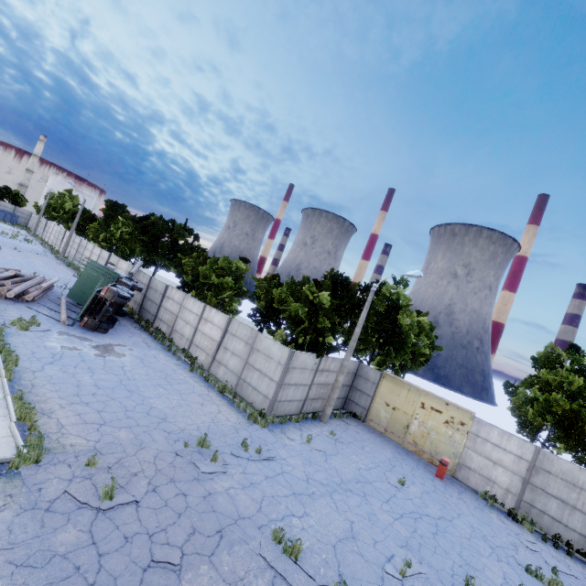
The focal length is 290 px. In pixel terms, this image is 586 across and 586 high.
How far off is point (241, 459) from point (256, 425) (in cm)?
317

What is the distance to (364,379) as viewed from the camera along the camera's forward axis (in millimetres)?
21328

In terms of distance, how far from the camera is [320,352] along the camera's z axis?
1720 cm

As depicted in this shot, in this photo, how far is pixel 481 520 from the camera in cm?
1321

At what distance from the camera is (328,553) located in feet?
26.5

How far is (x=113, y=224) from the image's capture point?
38062 millimetres

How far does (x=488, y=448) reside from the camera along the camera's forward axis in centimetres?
1631

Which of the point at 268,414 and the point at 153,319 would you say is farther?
the point at 153,319

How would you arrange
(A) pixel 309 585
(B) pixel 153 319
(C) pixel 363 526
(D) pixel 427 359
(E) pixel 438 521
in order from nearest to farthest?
(A) pixel 309 585
(C) pixel 363 526
(E) pixel 438 521
(B) pixel 153 319
(D) pixel 427 359

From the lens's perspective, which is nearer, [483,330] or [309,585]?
[309,585]

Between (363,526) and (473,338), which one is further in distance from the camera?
(473,338)

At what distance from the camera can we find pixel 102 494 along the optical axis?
6957 mm

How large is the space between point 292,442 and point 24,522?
9.71m

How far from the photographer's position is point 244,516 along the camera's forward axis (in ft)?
27.0

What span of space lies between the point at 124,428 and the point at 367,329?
16008mm

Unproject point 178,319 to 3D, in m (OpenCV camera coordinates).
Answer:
(-8.63, 1.96, 22.02)

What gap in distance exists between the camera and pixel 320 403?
19.0m

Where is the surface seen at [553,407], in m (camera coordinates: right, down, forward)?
(18.14, 8.00, 20.41)

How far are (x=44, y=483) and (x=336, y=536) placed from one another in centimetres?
794

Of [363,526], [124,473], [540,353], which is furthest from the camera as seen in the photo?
[540,353]

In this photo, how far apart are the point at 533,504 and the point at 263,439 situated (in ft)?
46.6

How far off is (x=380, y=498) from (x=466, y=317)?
78623mm

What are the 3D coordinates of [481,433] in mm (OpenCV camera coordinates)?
(10706, 7997, 16672)
